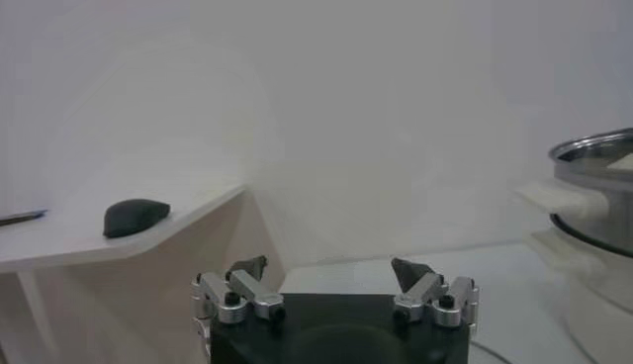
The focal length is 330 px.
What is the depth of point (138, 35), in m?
0.657
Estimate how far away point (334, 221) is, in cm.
68.4
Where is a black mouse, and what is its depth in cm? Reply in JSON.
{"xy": [133, 215], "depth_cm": 42.9}
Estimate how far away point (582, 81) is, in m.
0.556
